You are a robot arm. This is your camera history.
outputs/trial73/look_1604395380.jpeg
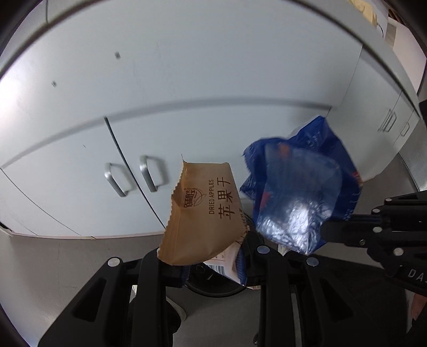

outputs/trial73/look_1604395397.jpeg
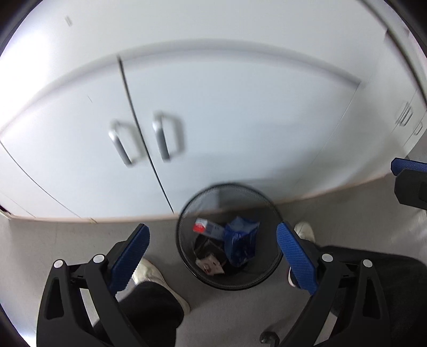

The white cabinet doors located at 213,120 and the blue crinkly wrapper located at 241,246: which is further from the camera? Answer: blue crinkly wrapper
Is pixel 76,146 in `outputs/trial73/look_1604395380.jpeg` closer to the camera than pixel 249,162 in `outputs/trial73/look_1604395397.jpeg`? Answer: yep
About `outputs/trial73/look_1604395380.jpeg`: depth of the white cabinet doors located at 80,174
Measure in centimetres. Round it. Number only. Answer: 25
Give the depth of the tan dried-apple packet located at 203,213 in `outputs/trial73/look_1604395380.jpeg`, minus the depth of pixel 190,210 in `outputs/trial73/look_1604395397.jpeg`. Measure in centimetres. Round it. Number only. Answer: -32
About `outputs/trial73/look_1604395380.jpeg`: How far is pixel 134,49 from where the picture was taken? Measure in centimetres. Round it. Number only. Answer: 12
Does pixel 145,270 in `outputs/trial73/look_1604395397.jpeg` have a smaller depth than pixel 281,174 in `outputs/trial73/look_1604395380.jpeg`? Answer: nope
